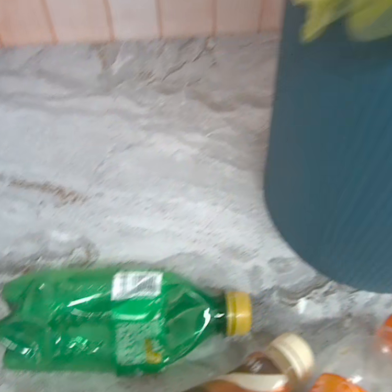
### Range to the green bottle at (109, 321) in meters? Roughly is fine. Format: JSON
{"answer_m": 0.23}

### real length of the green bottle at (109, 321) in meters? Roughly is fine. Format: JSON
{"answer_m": 0.15}

